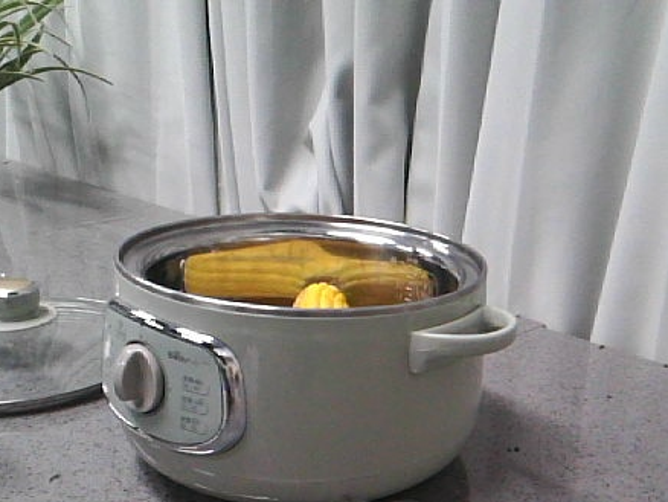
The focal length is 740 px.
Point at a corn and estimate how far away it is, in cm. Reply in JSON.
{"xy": [321, 293], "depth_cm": 54.4}
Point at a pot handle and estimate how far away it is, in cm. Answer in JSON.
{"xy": [487, 336], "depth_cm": 40.1}
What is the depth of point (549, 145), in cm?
73.7
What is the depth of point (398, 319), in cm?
39.5
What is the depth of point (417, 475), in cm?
44.6
